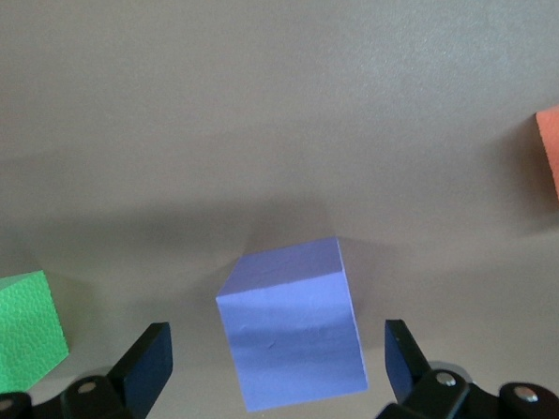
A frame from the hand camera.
TCP centering move for the purple block @ 284,302: 0.3 cm to the right, 1.2 cm up
the green block @ 34,348 horizontal side vs hand: Left
